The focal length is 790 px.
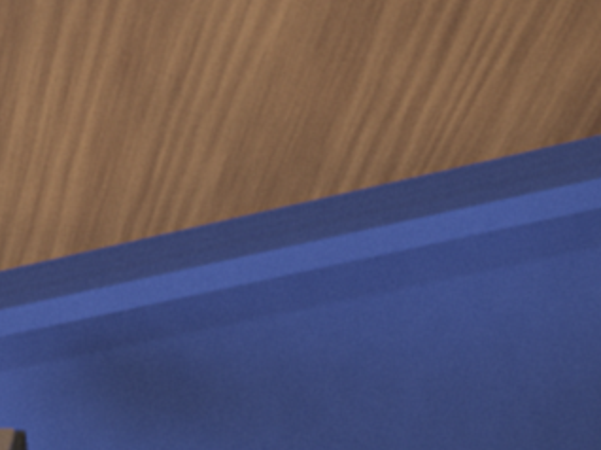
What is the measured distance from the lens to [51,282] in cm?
13.5

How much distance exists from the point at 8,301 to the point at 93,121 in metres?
0.034

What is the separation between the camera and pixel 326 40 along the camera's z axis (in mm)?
132

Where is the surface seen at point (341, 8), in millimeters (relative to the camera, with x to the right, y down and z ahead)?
(6, -34, 131)

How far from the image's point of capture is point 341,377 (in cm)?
15.9

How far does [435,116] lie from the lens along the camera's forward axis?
0.141 metres

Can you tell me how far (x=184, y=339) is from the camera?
0.151 meters

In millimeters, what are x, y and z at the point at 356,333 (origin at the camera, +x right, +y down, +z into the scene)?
(10, 21, 155)

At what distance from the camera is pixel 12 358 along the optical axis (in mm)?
148

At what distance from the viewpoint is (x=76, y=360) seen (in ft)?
0.492

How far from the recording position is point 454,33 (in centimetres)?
13.5
